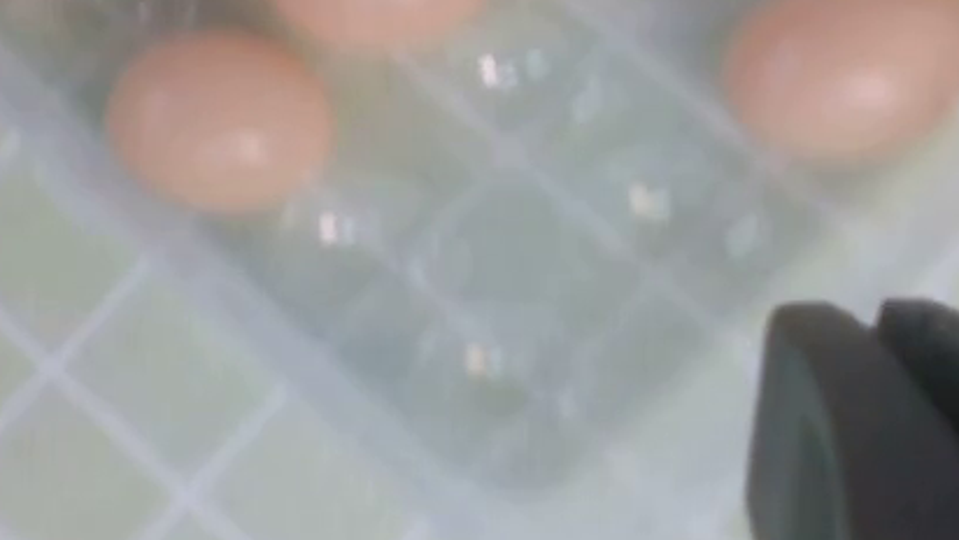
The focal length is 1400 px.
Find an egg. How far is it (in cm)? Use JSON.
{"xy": [215, 117], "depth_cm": 32.0}
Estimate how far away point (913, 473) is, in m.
0.085
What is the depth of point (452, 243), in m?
0.350
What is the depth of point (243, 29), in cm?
34.7
